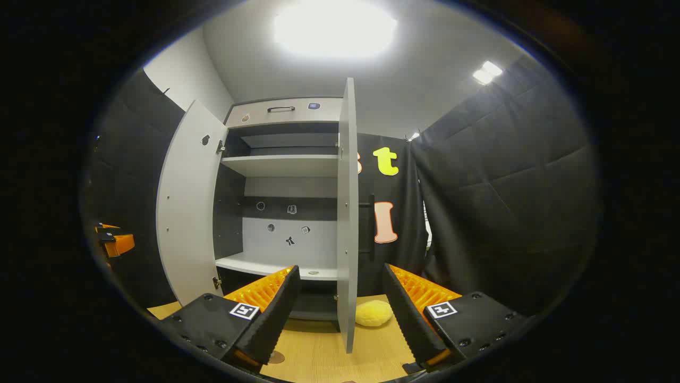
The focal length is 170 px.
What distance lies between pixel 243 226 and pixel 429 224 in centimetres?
114.7

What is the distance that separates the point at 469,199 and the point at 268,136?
1.073 meters

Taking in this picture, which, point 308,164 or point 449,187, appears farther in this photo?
point 449,187

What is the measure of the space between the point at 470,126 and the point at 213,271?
146.7 cm

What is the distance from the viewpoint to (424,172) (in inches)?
43.87

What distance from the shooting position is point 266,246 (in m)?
0.775

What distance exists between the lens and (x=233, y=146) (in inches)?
24.89

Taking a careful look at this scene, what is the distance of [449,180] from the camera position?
2.786 ft

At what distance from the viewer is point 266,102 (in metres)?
0.616

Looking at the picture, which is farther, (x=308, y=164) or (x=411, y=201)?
(x=411, y=201)

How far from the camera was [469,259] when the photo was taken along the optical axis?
64.0 centimetres

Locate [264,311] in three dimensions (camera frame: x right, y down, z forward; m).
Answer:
(-0.043, 0.075, 0.068)

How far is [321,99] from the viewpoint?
63.1 cm

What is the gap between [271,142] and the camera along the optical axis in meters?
0.783

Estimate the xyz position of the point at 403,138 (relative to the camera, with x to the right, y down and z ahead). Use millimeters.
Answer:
(600, -612, 1443)

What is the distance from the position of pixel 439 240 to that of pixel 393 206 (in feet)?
1.351

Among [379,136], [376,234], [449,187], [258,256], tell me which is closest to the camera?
[258,256]

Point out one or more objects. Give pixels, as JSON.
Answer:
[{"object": "black handle", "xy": [371, 223]}]
